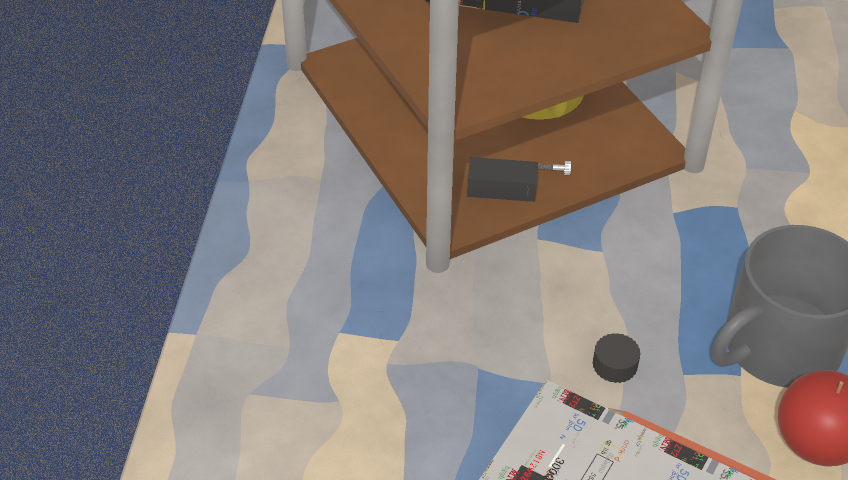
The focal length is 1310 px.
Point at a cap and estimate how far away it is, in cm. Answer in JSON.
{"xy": [616, 358], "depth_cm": 97.7}
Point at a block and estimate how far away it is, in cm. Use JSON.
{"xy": [502, 179], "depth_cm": 108.5}
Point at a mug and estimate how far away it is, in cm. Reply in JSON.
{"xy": [798, 285], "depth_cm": 102.4}
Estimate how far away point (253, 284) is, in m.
1.04
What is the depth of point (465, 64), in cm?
101.4
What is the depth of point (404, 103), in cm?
118.0
